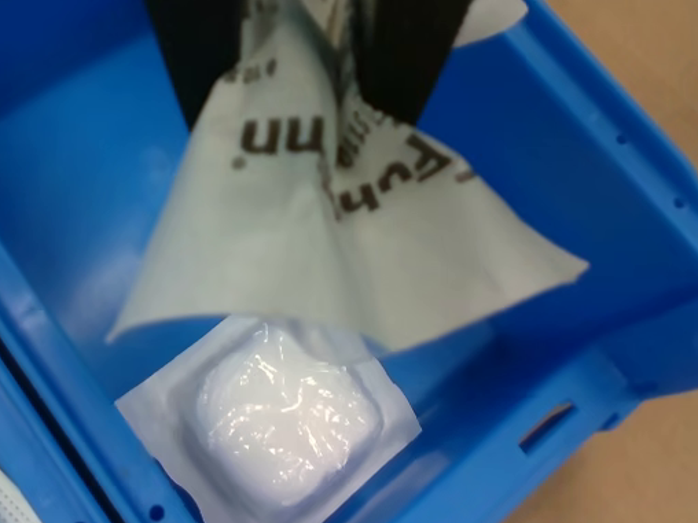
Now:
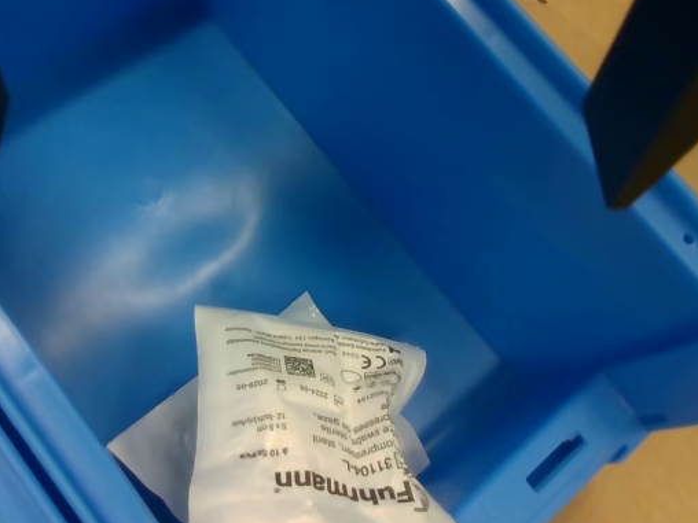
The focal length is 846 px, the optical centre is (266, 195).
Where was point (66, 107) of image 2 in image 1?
[73, 77]
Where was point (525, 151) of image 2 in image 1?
[524, 121]
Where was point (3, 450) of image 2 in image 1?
[8, 390]
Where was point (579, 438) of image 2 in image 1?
[571, 405]
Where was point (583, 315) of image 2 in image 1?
[577, 285]
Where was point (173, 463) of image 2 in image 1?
[172, 425]
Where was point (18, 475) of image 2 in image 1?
[22, 414]
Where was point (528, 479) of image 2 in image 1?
[520, 444]
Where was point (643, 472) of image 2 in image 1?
[635, 447]
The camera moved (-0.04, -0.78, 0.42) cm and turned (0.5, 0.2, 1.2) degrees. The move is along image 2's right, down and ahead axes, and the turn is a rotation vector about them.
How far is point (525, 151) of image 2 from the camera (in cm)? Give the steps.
Match in image 1: (524, 121)
Lens distortion: small
Without the rotation = (524, 121) rotated by (-0.5, -0.2, -1.2) degrees = (519, 123)
Parallax in y = 123 - 151 = -28 px
Pixels from centre = 123 - 195 = -72 px
Depth = (focal length * move down - pixels from centre * move ahead) / parallax = (846 * (-0.78) - (-72) * 0.42) / (-28) = (-659.88 - (-30.24)) / (-28) = -629.64 / (-28) = 22.5 cm
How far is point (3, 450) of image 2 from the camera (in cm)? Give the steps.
Match in image 1: (8, 390)
Lens distortion: small
Without the rotation = (8, 390) rotated by (-0.5, -0.2, -1.2) degrees = (8, 403)
Parallax in y = 403 - 450 = -47 px
Pixels from centre = 403 - 195 = 208 px
Depth = (focal length * move down - pixels from centre * move ahead) / parallax = (846 * (-0.78) - 208 * 0.42) / (-47) = (-659.88 - 87.36) / (-47) = -747.24 / (-47) = 15.9 cm
